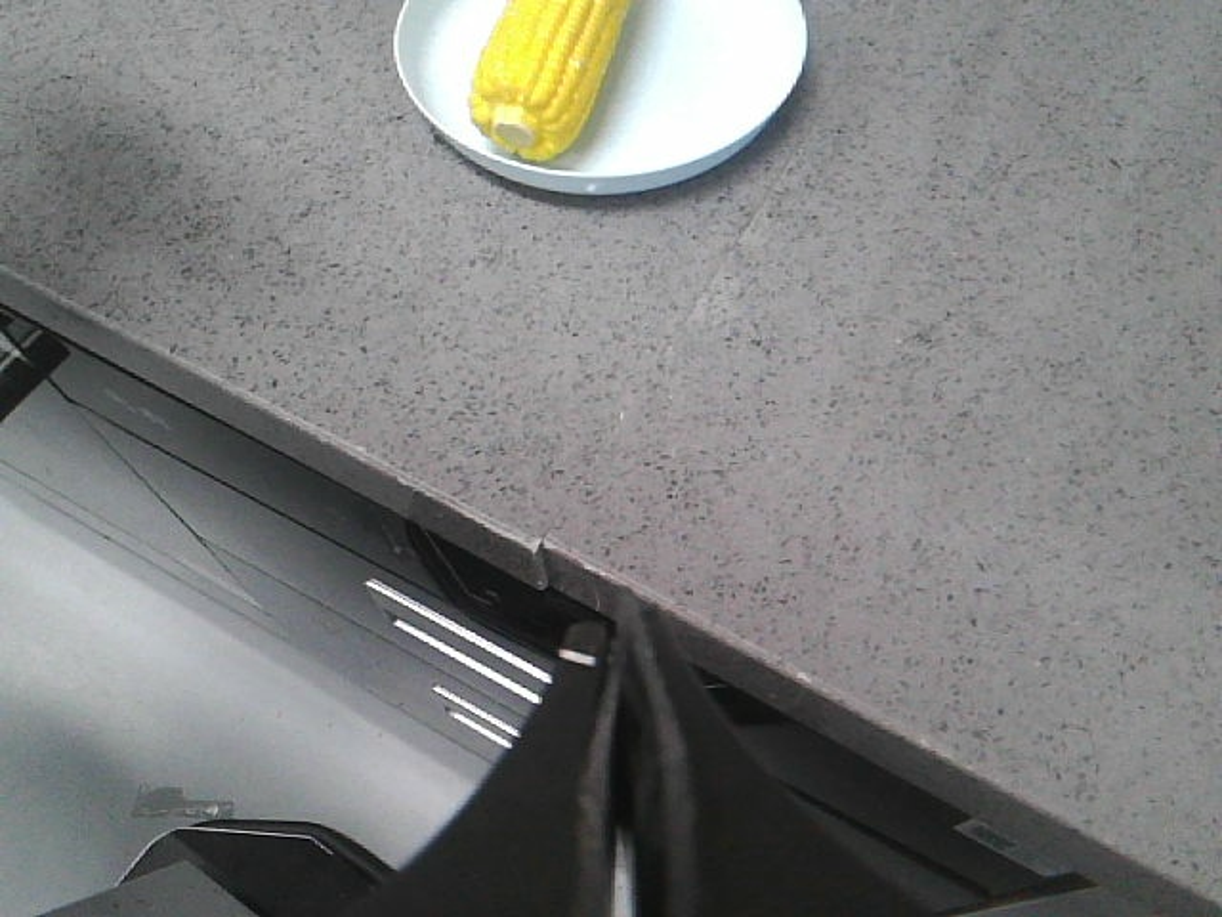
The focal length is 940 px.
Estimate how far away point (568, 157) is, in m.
0.410
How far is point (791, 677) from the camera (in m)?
0.297
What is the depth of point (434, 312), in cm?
37.1
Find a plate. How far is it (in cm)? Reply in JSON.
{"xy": [701, 71], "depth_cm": 43.8}
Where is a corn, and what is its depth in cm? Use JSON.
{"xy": [545, 58], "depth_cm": 37.8}
